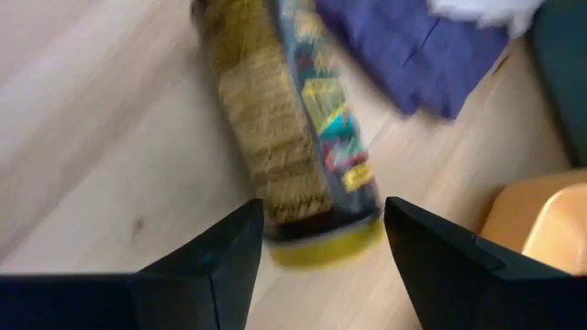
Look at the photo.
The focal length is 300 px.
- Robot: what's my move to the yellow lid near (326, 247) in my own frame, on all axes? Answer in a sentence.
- Move the gripper 1 millimetre to the right, 6 millimetres down and 10 millimetres back.
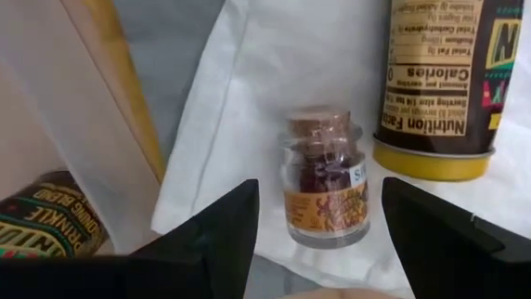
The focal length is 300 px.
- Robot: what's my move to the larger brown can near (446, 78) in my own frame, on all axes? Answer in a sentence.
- Move the gripper 47 millimetres to the right, 39 millimetres up and 16 millimetres forward.
